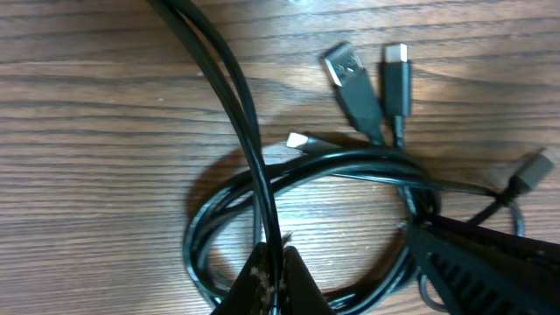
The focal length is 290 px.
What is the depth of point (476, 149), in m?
0.15
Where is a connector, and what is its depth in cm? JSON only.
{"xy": [356, 97], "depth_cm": 11.9}
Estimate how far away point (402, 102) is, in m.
0.12
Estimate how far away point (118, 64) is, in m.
0.11
